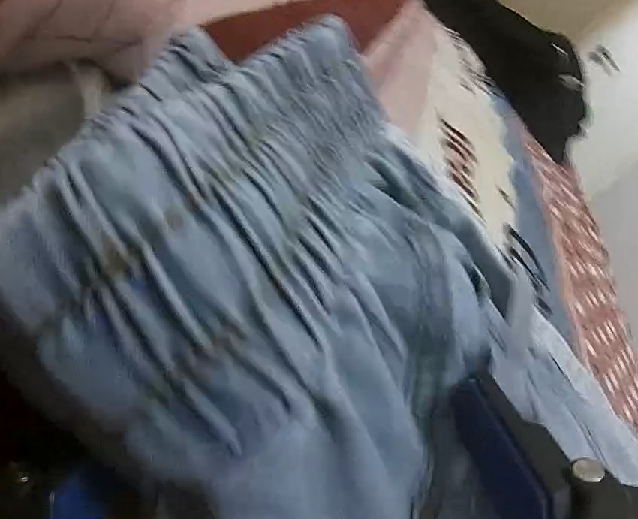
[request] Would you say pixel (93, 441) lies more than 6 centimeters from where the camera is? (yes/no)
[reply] yes
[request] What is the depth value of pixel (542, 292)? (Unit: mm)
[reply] 371
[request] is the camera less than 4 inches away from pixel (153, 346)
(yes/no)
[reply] yes
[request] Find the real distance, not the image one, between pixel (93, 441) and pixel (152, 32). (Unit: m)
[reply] 0.087
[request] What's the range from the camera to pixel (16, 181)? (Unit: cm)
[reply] 7.4
